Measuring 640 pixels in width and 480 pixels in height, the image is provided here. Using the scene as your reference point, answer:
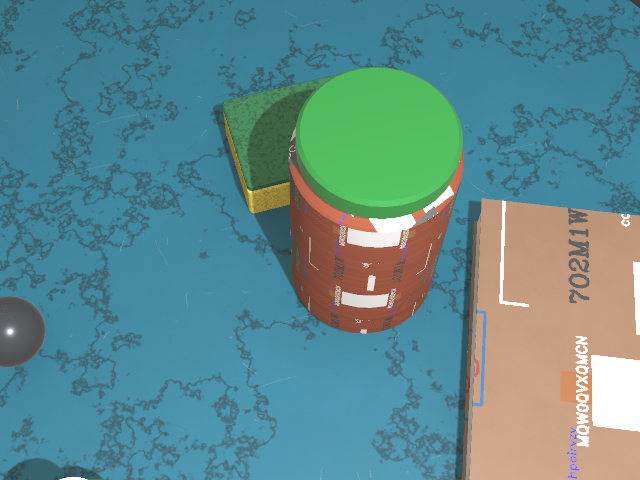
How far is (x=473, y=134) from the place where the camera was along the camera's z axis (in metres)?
0.604

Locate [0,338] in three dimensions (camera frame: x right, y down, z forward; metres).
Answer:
(-0.172, 0.053, 0.494)

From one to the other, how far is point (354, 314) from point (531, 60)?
0.796 feet

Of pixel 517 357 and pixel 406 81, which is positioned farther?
pixel 517 357

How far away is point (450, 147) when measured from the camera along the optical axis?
42.0cm

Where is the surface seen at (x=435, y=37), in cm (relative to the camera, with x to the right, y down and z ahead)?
(8.1, -14.1, 64.1)

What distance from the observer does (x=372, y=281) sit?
1.537 ft

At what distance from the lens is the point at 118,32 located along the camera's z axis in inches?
25.15

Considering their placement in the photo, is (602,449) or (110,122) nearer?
(602,449)

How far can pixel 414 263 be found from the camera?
1.520 ft

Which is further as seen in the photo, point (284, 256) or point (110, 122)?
point (110, 122)

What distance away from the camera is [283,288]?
1.807 ft

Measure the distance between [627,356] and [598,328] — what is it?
2.1 cm

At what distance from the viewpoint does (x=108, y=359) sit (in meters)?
0.528

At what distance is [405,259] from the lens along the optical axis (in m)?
0.453

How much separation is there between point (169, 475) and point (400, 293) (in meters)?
0.159

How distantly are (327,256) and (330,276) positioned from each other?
0.068ft
